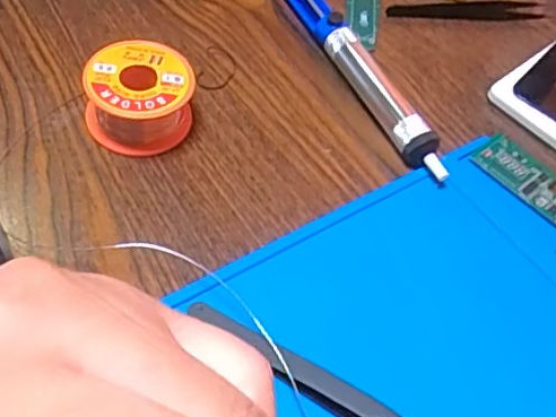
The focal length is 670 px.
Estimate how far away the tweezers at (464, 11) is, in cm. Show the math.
Edge pixels: (386, 10), (543, 10)
True size across the line of sight ≈ 10.2 cm
Size in the image = 543 − 386 = 157 px
Distance from the camera = focal length × true size ÷ size in the image = 670 × 10.2 ÷ 157 = 43.5 cm
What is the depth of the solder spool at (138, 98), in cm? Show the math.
Edge pixels: (138, 40), (138, 157)
True size across the line of sight ≈ 6.0 cm
Size in the image = 157 − 40 = 117 px
Distance from the camera = focal length × true size ÷ size in the image = 670 × 6.0 ÷ 117 = 34.4 cm
